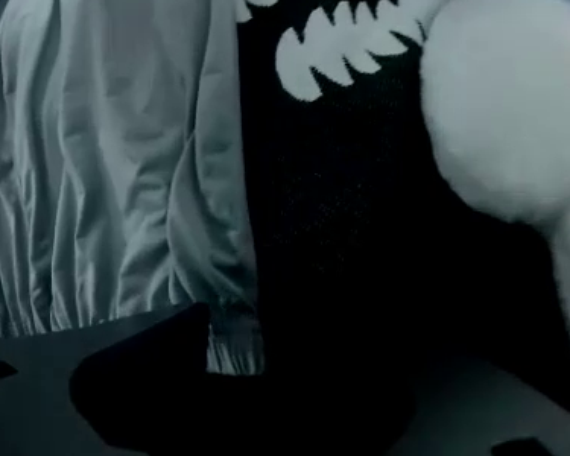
Operator: Depth of the point at (73, 35) from the viewer? Report lengths in inches.
Robot: 3.9 in
Operator: Depth of the point at (215, 104) from the viewer? Report lengths in inches.
Robot: 4.4 in
Operator: Depth of the point at (195, 98) from the viewer? Report lengths in inches.
Robot: 4.5 in
Operator: Depth of the point at (152, 53) from the viewer? Report lengths in inches.
Robot: 4.2 in
Operator: Depth of the point at (133, 167) from the viewer? Report lengths in inches.
Robot: 4.5 in
Operator: Depth of the point at (70, 136) from the viewer? Report lengths in inches.
Robot: 4.5 in
Operator: How far away from the viewer does the point at (169, 269) sit? Report lengths in inches.
Robot: 4.7 in
Operator: how far between the point at (133, 167) and the point at (215, 104)
Report lengths in inches.
Robot: 2.4 in
